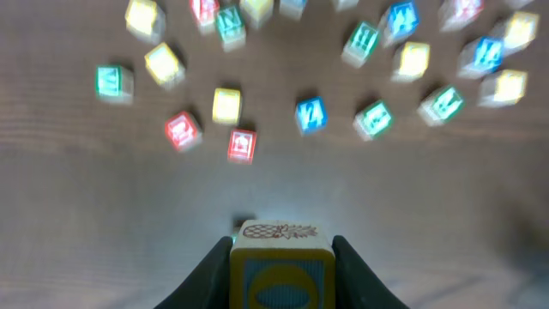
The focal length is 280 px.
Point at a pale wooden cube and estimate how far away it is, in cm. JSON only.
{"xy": [146, 16], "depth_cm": 31.3}
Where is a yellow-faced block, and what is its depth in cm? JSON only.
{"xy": [226, 112], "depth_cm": 32.0}
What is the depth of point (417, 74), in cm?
33.2
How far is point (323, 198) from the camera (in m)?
0.356
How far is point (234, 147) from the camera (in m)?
0.324
